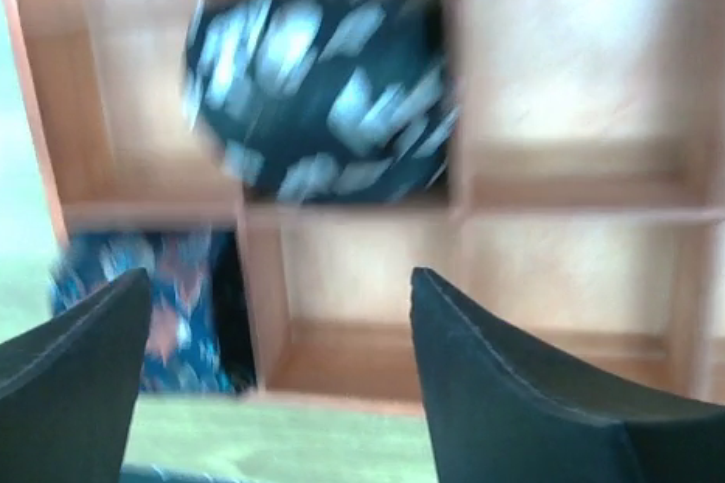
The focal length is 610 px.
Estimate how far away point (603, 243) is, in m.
0.255
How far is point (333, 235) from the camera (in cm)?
28.6
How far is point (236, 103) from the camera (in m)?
0.189
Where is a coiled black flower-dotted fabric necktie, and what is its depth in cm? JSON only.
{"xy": [319, 87], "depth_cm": 17.8}
